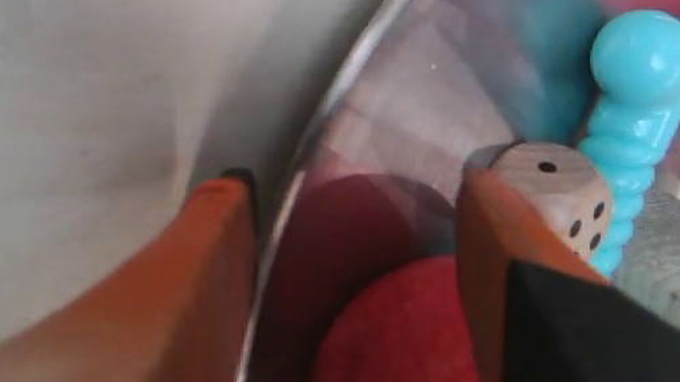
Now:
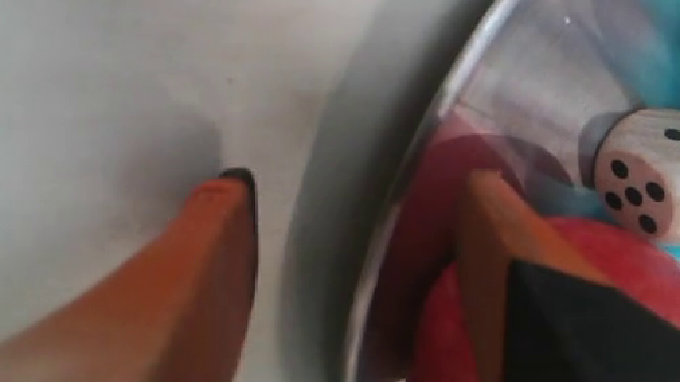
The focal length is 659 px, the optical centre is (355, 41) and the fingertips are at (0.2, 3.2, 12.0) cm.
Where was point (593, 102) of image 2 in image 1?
[473, 139]
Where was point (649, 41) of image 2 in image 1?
[520, 78]
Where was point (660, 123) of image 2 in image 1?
[535, 156]
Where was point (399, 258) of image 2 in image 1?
[287, 313]
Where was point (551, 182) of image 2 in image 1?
[438, 218]
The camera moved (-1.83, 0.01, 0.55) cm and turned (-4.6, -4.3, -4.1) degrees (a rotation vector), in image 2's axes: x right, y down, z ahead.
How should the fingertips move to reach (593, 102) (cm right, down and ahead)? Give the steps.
Match in image 1: (473, 139)
Lens distortion: small
Without the rotation = (473, 139) rotated by (4.6, 4.3, 4.1) degrees = (518, 97)
Shift in x = 518 - 593 = -75 px
Pixels from centre = 518 - 355 = 163 px
Depth = (focal length * move right - pixels from centre * move ahead) / shift = (659 * (-1.83) - 163 * 0.55) / (-75) = (-1205.97 - 89.65) / (-75) = -1295.62 / (-75) = 17.3 cm
Right of the camera = (x - centre x) * depth / focal length = (593 - 355) * 17.3 / 659 = 6.2 cm
Down from the camera = (y - centre y) * depth / focal length = (102 - 41) * 17.3 / 659 = 1.6 cm
Offset = (right, down, depth) - fingertips = (6.2, 1.6, 17.3) - (0.2, 3.2, 12.0) = (6.0, -1.6, 5.3) cm
Is that point where the fingertips would close? no
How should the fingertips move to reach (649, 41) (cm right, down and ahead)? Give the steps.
Match in image 1: (520, 78)
Lens distortion: small
Without the rotation = (520, 78) rotated by (4.6, 4.3, 4.1) degrees = (572, 39)
Shift in x = 572 - 649 = -77 px
Pixels from centre = 572 - 355 = 217 px
Depth = (focal length * move right - pixels from centre * move ahead) / shift = (659 * (-1.83) - 217 * 0.55) / (-77) = (-1205.97 - 119.35) / (-77) = -1325.32 / (-77) = 17.2 cm
Right of the camera = (x - centre x) * depth / focal length = (649 - 355) * 17.2 / 659 = 7.7 cm
Down from the camera = (y - centre y) * depth / focal length = (41 - 41) * 17.2 / 659 = 0.0 cm
Offset = (right, down, depth) - fingertips = (7.7, 0.0, 17.2) - (0.2, 3.2, 12.0) = (7.5, -3.2, 5.2) cm
Is that point where the fingertips would close? no
